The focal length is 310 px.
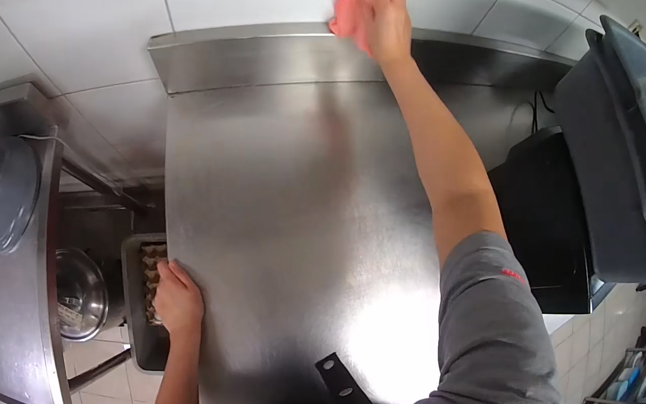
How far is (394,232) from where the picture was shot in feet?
1.876

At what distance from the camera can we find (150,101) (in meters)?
0.577

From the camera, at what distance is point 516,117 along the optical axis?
2.541ft

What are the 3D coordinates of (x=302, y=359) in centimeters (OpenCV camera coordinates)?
(-2.6, 27.5, 49.7)

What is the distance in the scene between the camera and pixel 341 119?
748 millimetres

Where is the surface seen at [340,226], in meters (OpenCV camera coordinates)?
(0.031, 0.043, 0.552)

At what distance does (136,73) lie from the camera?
1.516 ft

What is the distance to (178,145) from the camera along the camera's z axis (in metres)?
0.531

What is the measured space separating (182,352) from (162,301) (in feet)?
0.293

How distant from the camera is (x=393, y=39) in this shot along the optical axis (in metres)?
0.403

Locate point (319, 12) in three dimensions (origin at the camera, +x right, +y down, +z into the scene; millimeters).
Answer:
(3, -350, 506)

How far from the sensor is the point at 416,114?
15.36 inches

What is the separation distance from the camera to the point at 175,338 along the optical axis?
41.7 cm
